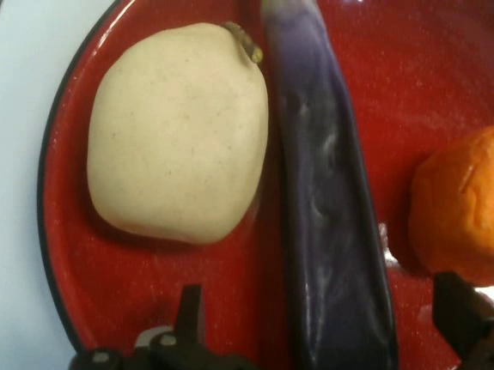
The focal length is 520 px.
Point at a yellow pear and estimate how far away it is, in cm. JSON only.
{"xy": [178, 130], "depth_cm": 17.4}
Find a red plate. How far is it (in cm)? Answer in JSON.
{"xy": [460, 61], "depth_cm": 24.3}
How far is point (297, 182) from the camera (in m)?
0.20
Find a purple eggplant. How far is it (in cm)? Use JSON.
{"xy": [332, 215], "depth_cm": 19.6}
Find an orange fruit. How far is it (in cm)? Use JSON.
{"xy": [457, 206], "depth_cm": 18.9}
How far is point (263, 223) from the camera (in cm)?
22.6
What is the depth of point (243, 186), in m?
0.18
